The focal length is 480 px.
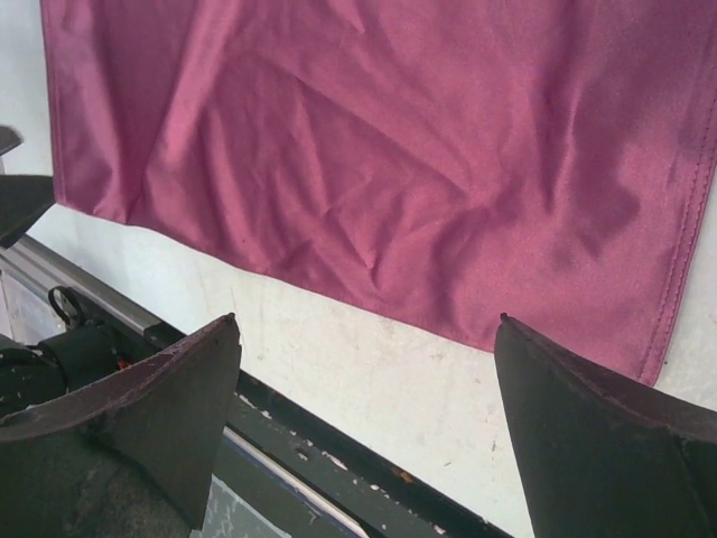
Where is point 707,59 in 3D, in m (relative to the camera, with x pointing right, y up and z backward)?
(0.130, 0.078, -0.174)

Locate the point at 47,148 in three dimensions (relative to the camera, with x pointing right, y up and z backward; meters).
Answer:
(-0.328, 0.127, -0.514)

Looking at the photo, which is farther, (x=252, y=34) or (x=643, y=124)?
(x=252, y=34)

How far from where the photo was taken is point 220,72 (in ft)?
1.079

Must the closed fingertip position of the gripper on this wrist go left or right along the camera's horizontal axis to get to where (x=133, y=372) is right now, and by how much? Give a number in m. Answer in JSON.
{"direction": "left", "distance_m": 0.048}

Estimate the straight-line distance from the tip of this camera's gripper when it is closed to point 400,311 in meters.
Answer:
0.147

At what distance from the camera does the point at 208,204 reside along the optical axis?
1.235 feet

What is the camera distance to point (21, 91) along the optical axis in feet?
1.686

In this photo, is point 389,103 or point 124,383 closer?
point 124,383

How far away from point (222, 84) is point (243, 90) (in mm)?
21

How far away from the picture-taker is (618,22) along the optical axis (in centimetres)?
18.7

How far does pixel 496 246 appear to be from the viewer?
0.245 metres

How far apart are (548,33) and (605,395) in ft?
0.575

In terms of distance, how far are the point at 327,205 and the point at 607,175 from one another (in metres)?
0.163

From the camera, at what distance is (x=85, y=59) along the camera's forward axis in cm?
42.3

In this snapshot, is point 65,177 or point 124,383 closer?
point 124,383

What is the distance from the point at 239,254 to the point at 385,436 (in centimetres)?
17.1

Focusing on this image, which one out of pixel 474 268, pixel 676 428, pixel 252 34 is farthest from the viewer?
pixel 252 34

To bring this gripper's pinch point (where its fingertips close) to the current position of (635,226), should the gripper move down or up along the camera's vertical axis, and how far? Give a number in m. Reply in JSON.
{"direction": "up", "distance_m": 0.035}

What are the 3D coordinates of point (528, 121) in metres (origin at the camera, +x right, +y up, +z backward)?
(0.078, 0.068, -0.219)

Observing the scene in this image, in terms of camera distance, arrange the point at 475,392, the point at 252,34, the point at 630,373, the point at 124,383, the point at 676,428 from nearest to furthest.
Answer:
1. the point at 676,428
2. the point at 124,383
3. the point at 630,373
4. the point at 475,392
5. the point at 252,34

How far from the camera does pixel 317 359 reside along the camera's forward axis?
1.158 feet

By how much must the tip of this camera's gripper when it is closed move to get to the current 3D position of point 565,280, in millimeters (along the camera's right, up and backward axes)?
(97, 11, -80)

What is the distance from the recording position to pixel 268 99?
310 mm

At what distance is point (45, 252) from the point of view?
1.948 ft

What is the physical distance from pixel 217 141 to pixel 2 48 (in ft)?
1.137

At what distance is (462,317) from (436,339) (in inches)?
0.96
